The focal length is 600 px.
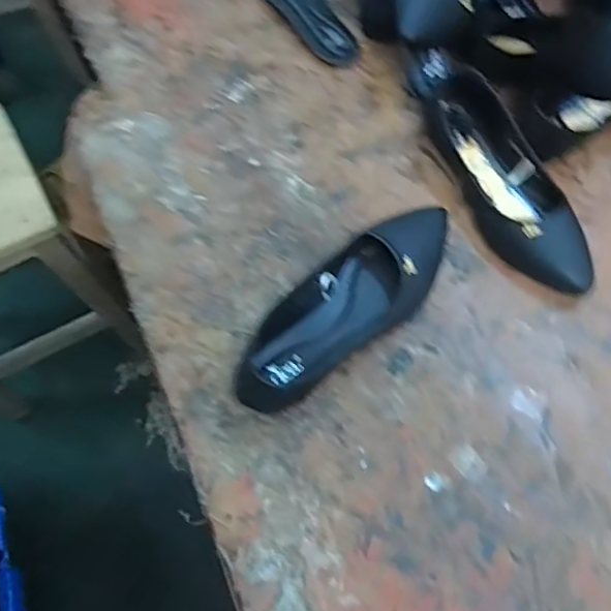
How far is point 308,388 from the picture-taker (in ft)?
1.622

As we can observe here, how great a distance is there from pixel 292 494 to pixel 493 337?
224 millimetres

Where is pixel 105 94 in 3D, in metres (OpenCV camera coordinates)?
(-0.213, -0.229, 0.685)

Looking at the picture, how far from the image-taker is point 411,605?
44.8cm

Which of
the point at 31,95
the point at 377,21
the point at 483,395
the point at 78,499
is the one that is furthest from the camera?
the point at 31,95

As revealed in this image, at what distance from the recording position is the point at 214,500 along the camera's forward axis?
48.3cm

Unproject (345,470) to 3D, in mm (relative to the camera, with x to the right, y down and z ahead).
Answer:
(35, 136, 489)

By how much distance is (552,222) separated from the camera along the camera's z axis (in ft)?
1.771

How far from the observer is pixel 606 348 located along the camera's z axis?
51.4cm

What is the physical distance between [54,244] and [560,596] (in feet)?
3.072

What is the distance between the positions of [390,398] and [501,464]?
107mm

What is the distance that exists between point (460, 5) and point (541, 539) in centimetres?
50.2

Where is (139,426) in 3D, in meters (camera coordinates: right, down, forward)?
(-0.336, 0.251, 1.278)

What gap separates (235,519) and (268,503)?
0.028 m

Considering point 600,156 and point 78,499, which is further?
point 78,499

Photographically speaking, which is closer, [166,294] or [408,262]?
[408,262]

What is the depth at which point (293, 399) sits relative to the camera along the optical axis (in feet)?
1.622

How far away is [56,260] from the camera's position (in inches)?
42.31

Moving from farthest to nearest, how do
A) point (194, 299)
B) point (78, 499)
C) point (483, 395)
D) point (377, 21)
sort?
point (78, 499) → point (377, 21) → point (194, 299) → point (483, 395)

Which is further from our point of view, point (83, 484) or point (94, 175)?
point (83, 484)

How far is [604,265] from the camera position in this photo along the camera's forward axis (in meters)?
0.546

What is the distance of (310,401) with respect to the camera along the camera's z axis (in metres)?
0.513

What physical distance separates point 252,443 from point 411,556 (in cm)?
15.6
